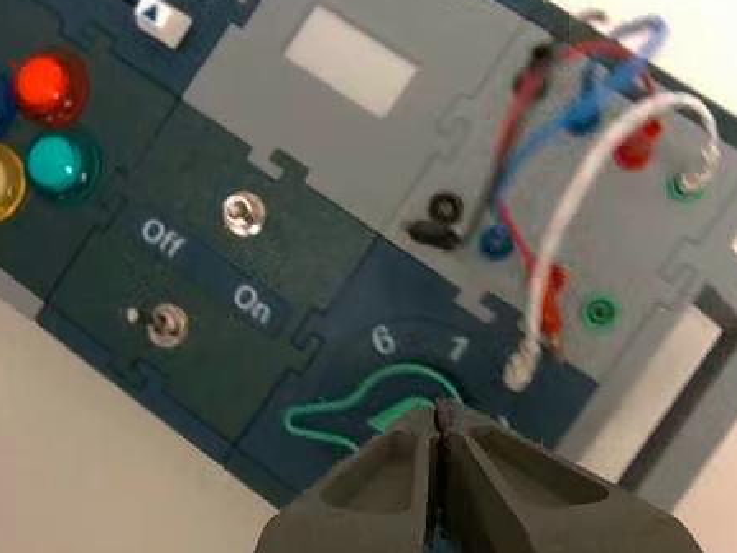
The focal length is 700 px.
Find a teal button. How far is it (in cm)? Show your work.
Location: (61, 163)
Endpoints: (30, 150), (90, 180)
Span in pixels = √((90 - 30)² + (180 - 150)²) = 67 px
Real span ≈ 2.7 cm
Distance from the camera = focal length · real span / span in pixels = 700 · 2.7 / 67 = 28.2 cm
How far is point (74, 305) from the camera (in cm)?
28.7
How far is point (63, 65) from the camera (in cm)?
28.5
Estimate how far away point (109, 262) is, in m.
0.285
